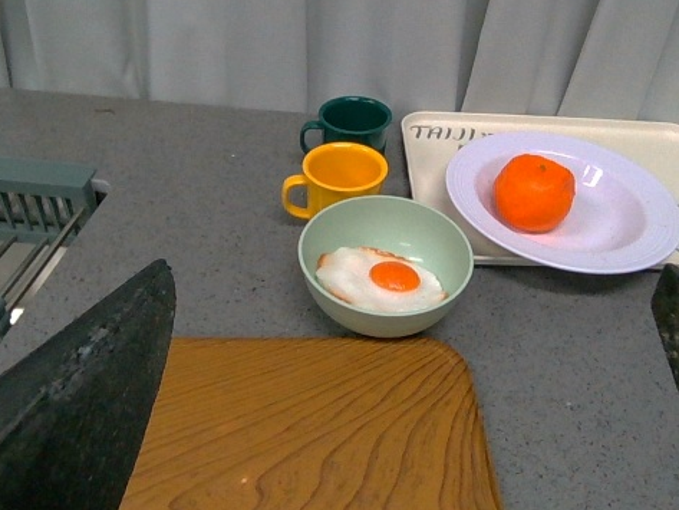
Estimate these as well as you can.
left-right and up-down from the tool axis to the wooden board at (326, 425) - 2.9 cm to the left; 25.1 cm down.
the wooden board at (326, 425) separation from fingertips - 29.7 cm.
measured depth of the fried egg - 45.4 cm.
